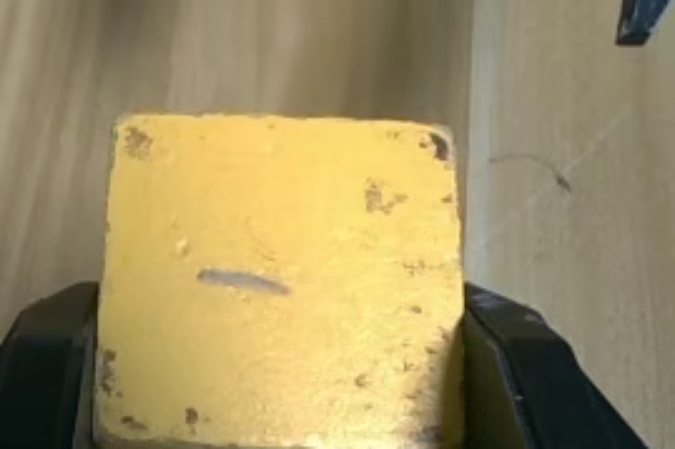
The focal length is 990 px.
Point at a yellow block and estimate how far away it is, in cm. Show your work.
Location: (284, 302)
Endpoints: (100, 291), (459, 299)
Size in the image = √((459 - 100)² + (299 - 291)²) = 359 px
Real size ≈ 4.1 cm
Depth = focal length · real size / size in the image = 990 · 4.1 / 359 = 11.3 cm
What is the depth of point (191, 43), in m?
0.265
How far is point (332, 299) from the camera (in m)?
0.112
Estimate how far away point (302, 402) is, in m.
0.109
